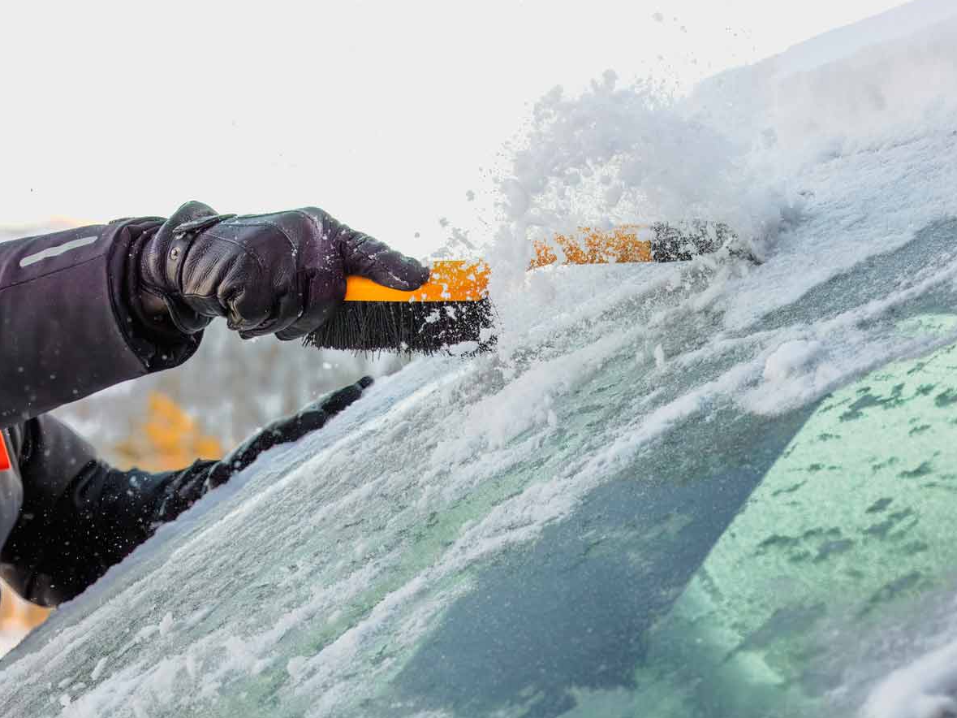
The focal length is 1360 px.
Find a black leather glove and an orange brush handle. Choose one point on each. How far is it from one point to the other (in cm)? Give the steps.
Black leather glove: at (257, 270), depth ≈ 94.2 cm
Orange brush handle: at (479, 271), depth ≈ 101.9 cm
Gap across the image ≈ 14.8 cm
Depth gap = 101.9 − 94.2 = 7.7 cm
Straight-line distance = √(gap across the image² + depth gap²) = √(14.8² + 7.7²) = 16.7 cm
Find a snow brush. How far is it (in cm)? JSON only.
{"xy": [468, 287], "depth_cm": 101.6}
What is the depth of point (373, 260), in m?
0.99
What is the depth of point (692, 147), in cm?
100.1
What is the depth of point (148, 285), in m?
0.98
